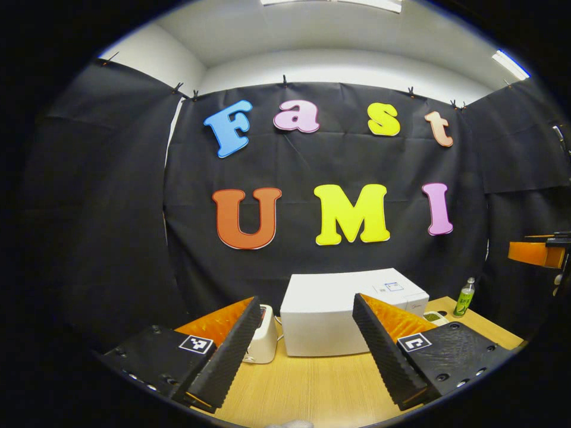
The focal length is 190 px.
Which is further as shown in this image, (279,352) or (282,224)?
(282,224)

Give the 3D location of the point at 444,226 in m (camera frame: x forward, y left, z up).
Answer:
(0.689, -0.769, -0.065)

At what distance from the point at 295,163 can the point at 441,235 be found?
0.816 metres

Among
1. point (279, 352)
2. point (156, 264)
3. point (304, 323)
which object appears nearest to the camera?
point (304, 323)

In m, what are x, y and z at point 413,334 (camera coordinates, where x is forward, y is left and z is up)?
(0.060, -0.062, -0.070)

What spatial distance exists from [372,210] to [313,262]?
368 millimetres

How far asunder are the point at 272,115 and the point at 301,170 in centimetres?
36.4

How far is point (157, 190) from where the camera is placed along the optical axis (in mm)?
723

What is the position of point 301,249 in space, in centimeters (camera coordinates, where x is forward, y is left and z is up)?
(78.6, -6.5, -17.3)

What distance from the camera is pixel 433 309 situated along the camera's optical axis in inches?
20.86

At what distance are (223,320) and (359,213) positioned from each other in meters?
0.776

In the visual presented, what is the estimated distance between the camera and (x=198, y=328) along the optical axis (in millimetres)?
90

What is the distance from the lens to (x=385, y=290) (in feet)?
1.438

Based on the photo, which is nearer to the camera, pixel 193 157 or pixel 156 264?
pixel 156 264

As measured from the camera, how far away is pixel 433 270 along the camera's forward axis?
694 millimetres

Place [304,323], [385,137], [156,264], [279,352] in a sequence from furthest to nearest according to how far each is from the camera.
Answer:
[385,137]
[156,264]
[279,352]
[304,323]

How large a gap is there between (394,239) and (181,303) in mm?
1082

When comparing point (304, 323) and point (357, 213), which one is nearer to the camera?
point (304, 323)

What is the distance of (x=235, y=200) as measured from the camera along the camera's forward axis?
2.644 ft

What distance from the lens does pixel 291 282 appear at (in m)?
0.585

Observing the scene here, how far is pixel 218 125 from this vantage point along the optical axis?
0.817m

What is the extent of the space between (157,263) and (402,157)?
1.288 meters

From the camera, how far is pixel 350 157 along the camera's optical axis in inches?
31.33
